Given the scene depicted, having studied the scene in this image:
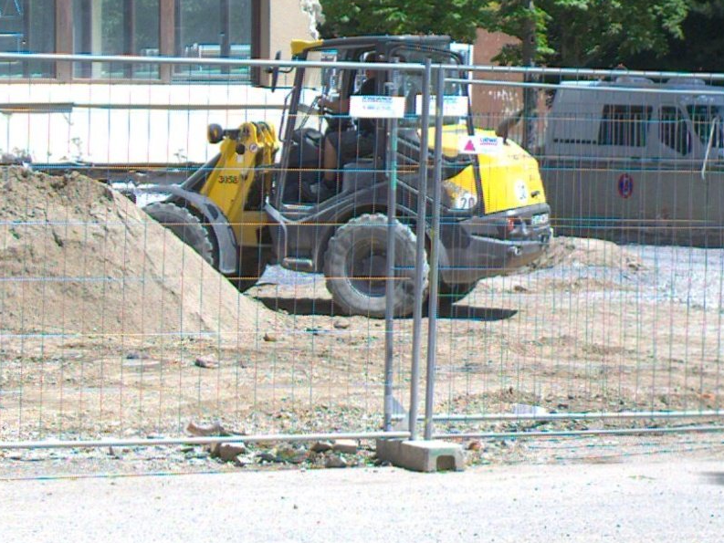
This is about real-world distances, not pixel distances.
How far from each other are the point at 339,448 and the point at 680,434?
1.84m

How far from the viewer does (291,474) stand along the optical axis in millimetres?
15333

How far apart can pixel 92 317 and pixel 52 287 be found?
0.45 meters

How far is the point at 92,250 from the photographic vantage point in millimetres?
24948

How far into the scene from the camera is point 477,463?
15307 millimetres

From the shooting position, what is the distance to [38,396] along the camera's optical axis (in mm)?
19148

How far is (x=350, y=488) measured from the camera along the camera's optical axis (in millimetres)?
14680

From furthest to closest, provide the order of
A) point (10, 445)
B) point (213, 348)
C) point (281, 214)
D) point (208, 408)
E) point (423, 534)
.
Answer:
1. point (281, 214)
2. point (213, 348)
3. point (208, 408)
4. point (10, 445)
5. point (423, 534)

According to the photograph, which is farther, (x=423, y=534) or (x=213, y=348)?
(x=213, y=348)

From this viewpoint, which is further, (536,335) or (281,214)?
(281,214)

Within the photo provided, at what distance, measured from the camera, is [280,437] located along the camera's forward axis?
16.9 meters

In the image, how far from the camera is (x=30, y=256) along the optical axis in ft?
81.9

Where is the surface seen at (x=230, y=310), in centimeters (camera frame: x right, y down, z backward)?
(-105, 31, -2497)

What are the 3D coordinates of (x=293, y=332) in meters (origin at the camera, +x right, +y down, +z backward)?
(-0.55, 0.48, -25.06)

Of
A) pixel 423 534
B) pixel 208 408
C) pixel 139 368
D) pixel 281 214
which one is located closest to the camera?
pixel 423 534

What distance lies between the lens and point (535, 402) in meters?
18.8

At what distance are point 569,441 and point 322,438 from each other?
1341 mm

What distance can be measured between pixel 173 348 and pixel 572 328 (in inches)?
194

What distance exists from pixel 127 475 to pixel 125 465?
0.26 metres

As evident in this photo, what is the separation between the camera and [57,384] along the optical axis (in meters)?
19.6

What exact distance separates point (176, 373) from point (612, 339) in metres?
5.88

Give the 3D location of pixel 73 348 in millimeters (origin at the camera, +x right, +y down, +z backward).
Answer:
(-2136, 565, -23099)

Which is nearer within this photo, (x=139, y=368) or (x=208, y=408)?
(x=208, y=408)
